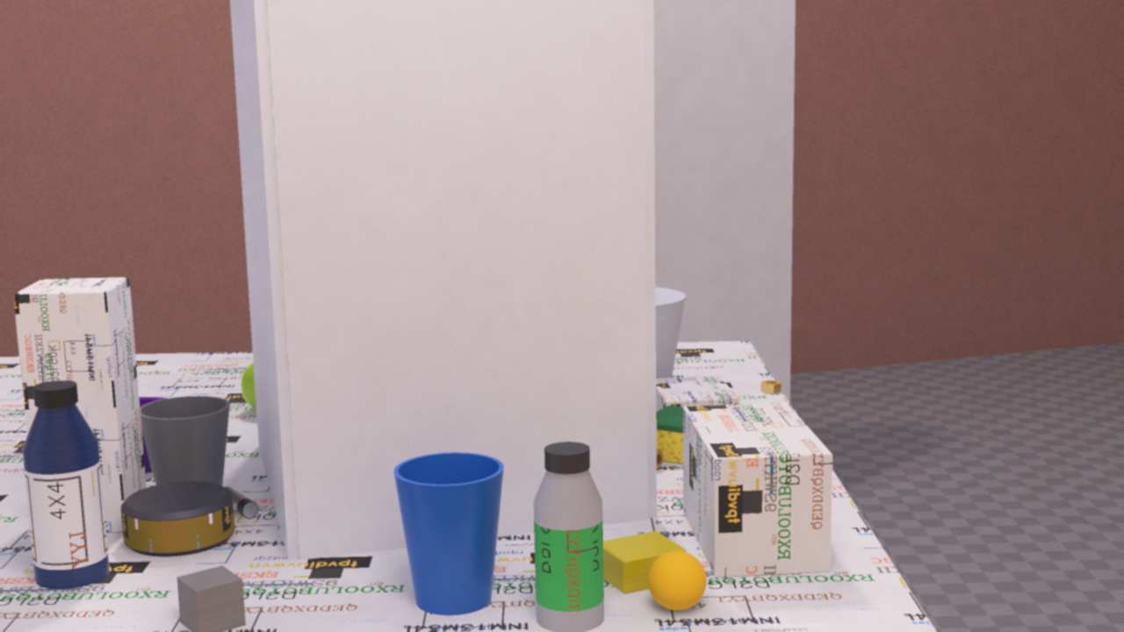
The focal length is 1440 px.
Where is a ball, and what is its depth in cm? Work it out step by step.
Location: (677, 580)
Endpoints: (677, 550), (677, 609)
Size in the image = 609 - 550 = 59 px
Real size ≈ 3.9 cm
Depth = focal length · real size / size in the image = 1440 · 3.9 / 59 = 95.2 cm
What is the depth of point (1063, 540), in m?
3.129
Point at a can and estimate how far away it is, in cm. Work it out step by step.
Location: (177, 519)
Endpoints: (122, 523), (233, 514)
Size in the image = √((233 - 122)² + (523 - 514)²) = 111 px
Real size ≈ 8.3 cm
Depth = focal length · real size / size in the image = 1440 · 8.3 / 111 = 107.7 cm
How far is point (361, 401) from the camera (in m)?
1.075
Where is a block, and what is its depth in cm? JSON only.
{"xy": [634, 559], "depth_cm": 100.7}
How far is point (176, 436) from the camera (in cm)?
119.9
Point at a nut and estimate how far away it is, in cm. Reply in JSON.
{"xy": [771, 386], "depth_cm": 153.1}
